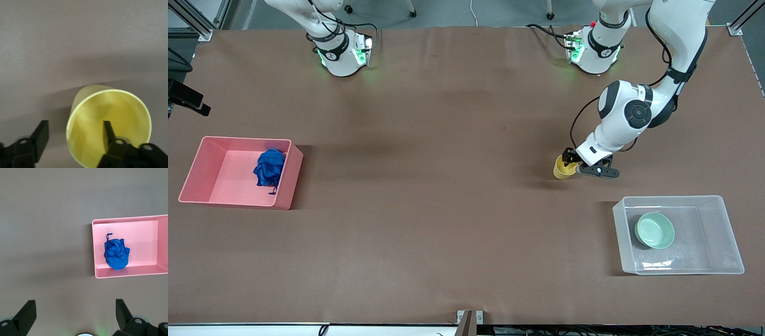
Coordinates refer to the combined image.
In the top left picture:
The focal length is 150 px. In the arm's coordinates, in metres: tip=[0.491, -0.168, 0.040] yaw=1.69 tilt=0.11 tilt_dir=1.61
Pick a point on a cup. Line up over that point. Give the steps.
Cup: at (113, 114)
Spot straight below the gripper: (75, 133)
Error right in the picture ≈ 0.053 m
Error up in the picture ≈ 0.009 m
Picture right, in the arm's axes = (cos(yaw), sin(yaw)) = (cos(1.69), sin(1.69)) = (-0.119, 0.993)
Picture up, in the arm's axes = (-sin(yaw), cos(yaw)) = (-0.993, -0.119)
Move = error right × picture right + error up × picture up = 0.053 × (-0.119, 0.993) + 0.009 × (-0.993, -0.119) = (-0.015, 0.052) m
Target = tip + move = (0.491, -0.168) + (-0.015, 0.052) = (0.476, -0.116) m
Distance to move = √((-0.015)² + 0.052²) = 0.054 m
Lined up already (within 0.02 m)? 0.054 ≥ 0.02, so no
